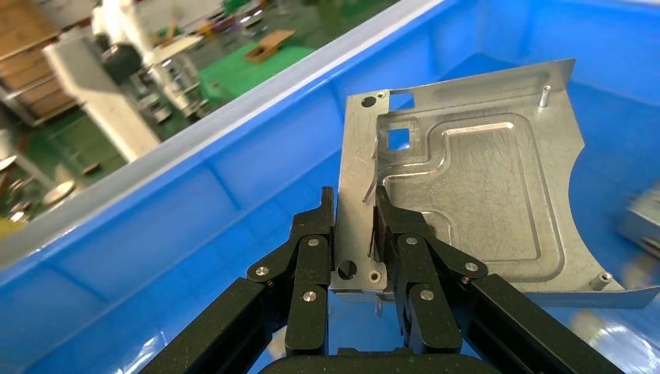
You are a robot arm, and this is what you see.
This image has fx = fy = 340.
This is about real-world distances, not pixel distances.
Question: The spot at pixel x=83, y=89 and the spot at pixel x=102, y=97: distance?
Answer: About 8.2 cm, straight-line.

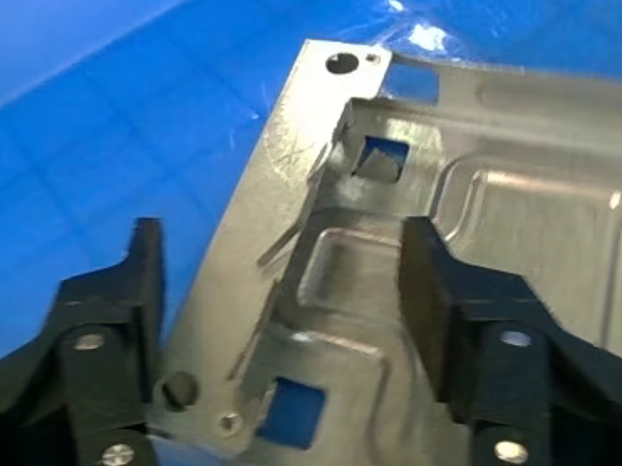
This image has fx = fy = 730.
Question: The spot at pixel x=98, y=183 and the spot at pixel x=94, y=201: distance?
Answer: About 0.8 cm, straight-line.

